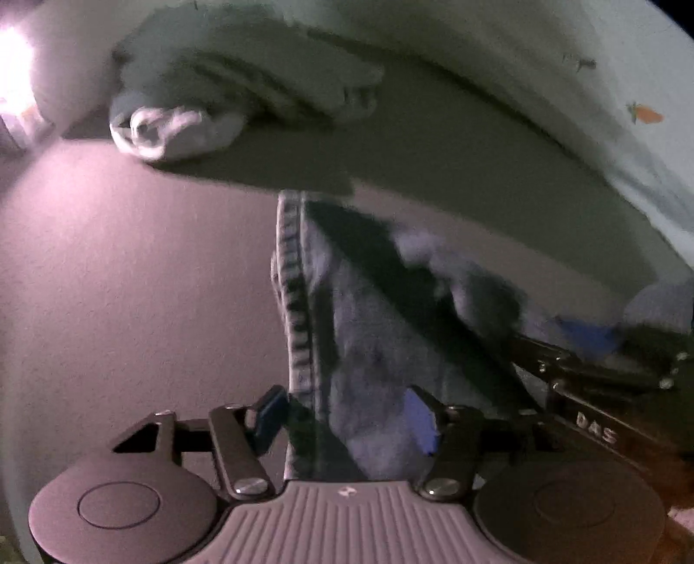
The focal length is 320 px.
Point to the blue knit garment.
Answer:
(369, 330)

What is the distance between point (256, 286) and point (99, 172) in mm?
179

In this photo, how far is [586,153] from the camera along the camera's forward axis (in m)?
0.38

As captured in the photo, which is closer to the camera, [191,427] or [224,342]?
[191,427]

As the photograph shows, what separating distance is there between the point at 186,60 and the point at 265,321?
9.52 inches

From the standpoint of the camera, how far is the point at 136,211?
18.6 cm

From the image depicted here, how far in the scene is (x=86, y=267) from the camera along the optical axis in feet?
0.54

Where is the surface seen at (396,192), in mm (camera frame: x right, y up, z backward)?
(41, 87, -252)

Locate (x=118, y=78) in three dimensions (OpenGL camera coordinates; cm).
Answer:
(-23.1, 22.4, -20.3)

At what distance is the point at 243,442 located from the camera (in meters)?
0.08

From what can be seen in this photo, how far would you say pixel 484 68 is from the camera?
1.156ft

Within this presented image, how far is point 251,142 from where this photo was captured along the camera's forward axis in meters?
0.24

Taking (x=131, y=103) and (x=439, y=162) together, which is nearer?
(x=131, y=103)

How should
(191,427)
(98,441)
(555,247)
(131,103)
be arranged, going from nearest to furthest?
1. (191,427)
2. (98,441)
3. (131,103)
4. (555,247)

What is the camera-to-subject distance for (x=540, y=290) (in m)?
0.25

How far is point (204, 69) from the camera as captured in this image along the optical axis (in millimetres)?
201

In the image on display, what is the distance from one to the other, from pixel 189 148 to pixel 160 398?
178mm

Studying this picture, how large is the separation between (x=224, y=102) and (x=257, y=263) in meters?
0.14
